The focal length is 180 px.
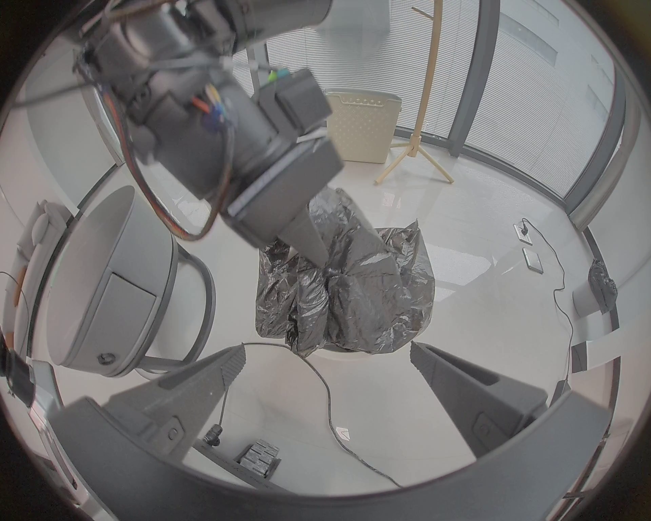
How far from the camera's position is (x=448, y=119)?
890 millimetres

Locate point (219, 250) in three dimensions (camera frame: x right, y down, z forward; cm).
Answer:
(-40.5, -3.5, 60.5)

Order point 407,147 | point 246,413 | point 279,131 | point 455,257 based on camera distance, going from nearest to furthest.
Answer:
point 279,131 → point 246,413 → point 455,257 → point 407,147

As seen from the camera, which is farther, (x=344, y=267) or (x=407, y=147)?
(x=407, y=147)

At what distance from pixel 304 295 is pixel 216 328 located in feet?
1.57

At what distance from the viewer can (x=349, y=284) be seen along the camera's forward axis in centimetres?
14.9

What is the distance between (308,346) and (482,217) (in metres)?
0.97

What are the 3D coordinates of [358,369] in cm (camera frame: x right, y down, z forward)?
(8.3, 27.9, 39.8)

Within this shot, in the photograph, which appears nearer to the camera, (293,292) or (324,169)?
(324,169)

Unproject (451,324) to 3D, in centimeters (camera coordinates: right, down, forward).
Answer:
(37.6, 19.3, 44.0)

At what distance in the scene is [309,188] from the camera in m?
0.06

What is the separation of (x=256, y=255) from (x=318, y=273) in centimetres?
50.2

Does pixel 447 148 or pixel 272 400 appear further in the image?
pixel 447 148

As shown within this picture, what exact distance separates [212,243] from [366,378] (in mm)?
705

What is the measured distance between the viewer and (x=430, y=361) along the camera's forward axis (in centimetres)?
7.2

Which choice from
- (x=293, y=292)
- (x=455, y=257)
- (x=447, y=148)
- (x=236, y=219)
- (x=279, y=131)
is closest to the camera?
(x=236, y=219)

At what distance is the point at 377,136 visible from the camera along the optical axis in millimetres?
743

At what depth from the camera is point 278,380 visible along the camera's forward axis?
38.7cm

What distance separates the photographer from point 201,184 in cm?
6.2

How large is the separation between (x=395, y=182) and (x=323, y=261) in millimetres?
823

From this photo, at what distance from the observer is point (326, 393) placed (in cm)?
36.9

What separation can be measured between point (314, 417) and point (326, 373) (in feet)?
0.38

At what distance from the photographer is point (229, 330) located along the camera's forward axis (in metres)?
0.45
